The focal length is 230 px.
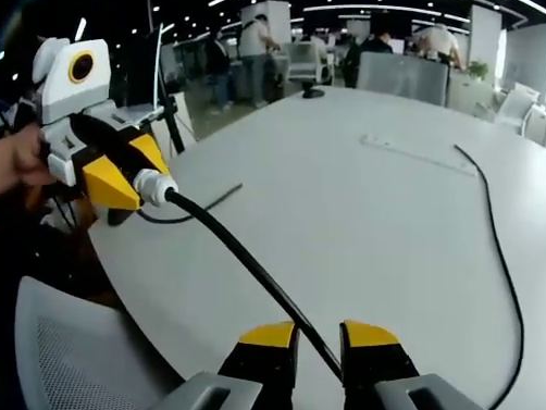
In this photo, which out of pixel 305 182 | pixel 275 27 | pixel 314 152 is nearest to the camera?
pixel 305 182

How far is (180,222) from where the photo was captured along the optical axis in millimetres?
393

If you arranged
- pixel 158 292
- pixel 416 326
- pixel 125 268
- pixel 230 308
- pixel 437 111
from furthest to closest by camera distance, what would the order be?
pixel 437 111 → pixel 125 268 → pixel 158 292 → pixel 230 308 → pixel 416 326

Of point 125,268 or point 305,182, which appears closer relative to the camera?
point 125,268

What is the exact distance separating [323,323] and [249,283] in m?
0.105

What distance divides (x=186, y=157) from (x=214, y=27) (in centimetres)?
553.9

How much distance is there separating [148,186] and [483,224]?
0.451 m

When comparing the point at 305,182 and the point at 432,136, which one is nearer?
the point at 305,182

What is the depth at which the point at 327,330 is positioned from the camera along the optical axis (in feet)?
0.702

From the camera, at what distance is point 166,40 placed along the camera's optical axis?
3968mm

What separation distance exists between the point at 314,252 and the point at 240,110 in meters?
3.674

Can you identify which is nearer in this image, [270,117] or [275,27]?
[270,117]

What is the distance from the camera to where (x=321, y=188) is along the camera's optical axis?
1.320 ft

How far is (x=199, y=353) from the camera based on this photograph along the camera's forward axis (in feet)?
0.694

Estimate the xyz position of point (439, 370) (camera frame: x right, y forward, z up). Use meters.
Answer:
(0.162, 0.142, -0.172)

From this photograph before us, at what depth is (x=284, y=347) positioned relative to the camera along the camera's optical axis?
0.248ft

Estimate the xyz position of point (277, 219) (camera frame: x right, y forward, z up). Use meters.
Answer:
(0.008, 0.360, -0.022)

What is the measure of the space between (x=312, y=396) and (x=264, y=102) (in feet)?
12.564

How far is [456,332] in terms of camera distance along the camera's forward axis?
0.166 meters

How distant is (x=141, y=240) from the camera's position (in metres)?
0.372

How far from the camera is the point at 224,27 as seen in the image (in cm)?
416.6

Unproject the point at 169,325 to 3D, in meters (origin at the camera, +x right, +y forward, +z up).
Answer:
(-0.138, 0.243, -0.149)

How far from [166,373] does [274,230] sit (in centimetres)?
25.9
